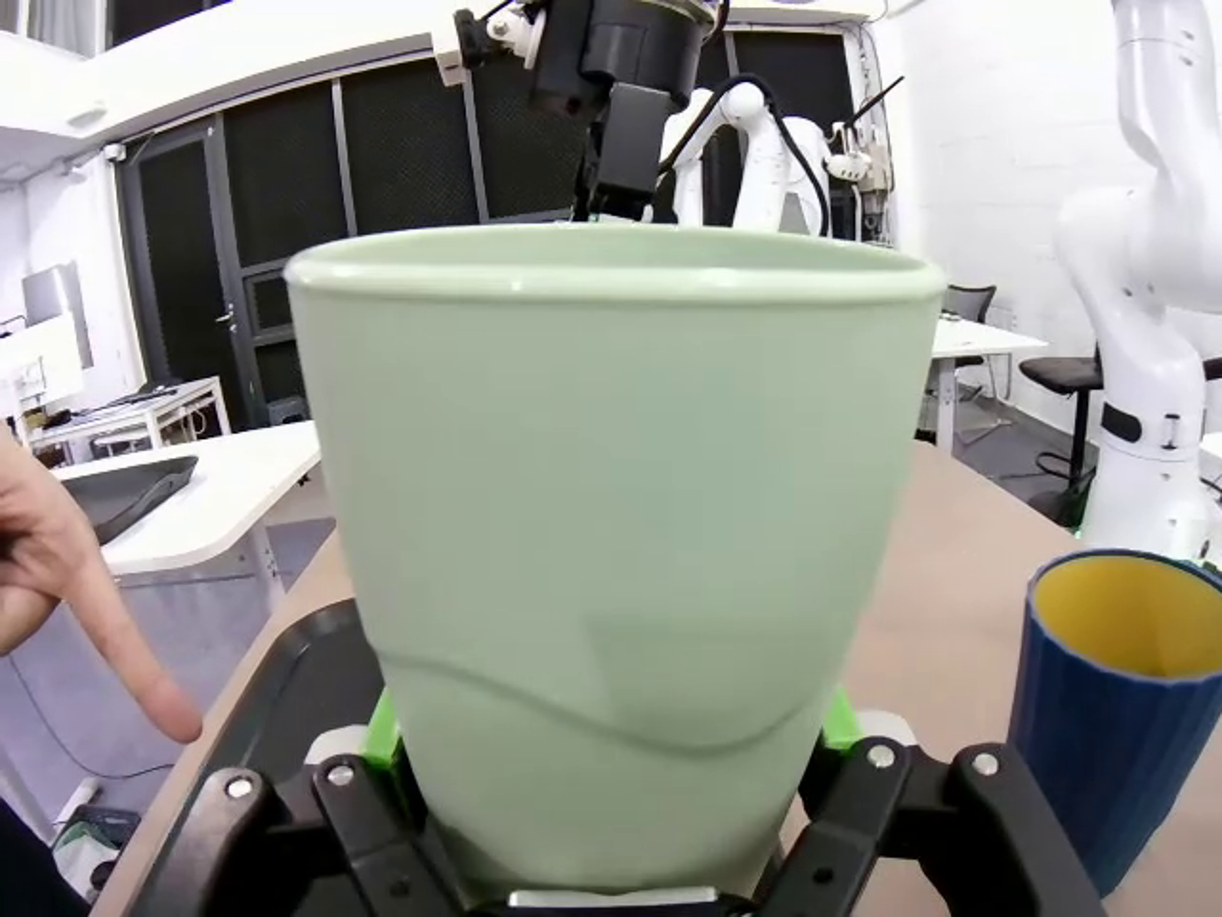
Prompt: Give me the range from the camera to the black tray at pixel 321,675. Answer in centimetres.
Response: Estimated at 38.8 cm.

